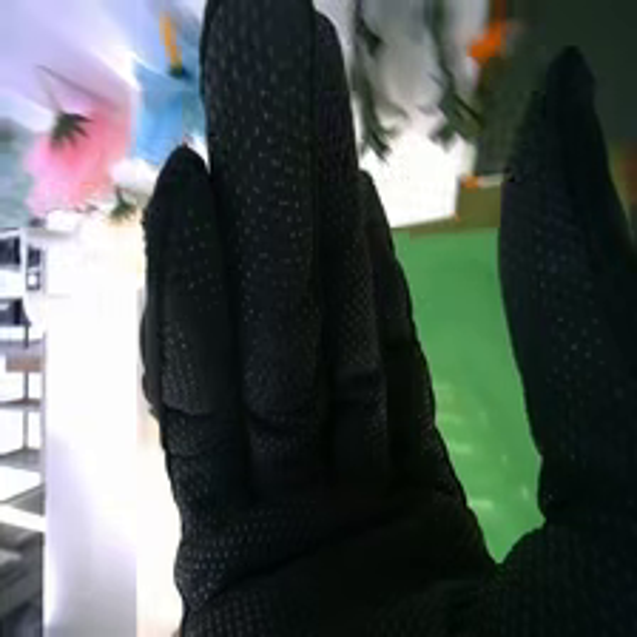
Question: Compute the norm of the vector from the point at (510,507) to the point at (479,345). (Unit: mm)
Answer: 308 mm

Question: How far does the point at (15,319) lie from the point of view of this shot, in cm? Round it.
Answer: 371 cm

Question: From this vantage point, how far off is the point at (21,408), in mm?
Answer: 3639 mm

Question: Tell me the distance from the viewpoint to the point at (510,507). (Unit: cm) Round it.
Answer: 103 cm

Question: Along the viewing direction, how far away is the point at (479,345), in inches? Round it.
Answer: 42 in

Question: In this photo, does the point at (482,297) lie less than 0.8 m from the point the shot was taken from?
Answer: no

